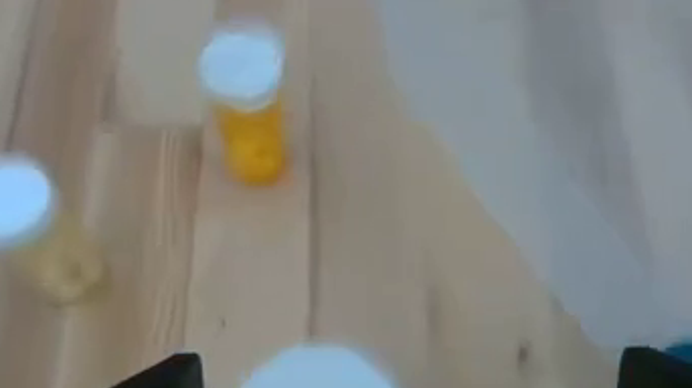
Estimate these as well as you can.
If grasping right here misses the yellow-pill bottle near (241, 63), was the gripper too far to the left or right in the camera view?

right

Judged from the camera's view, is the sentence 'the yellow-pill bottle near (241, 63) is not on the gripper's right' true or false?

true

